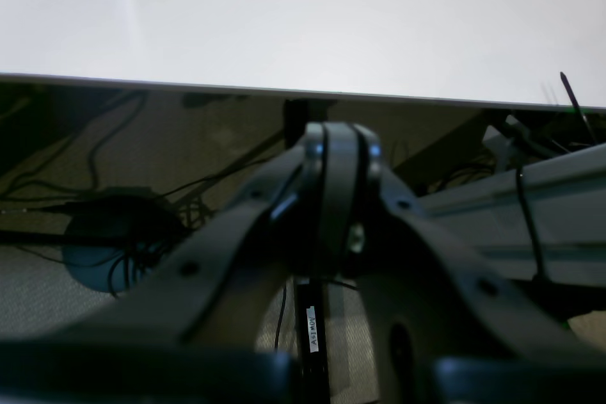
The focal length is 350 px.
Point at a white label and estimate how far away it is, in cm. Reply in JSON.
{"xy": [311, 310], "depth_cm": 87.1}
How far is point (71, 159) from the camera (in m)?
0.85
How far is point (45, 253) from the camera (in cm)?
80.9
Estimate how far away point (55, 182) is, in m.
0.83
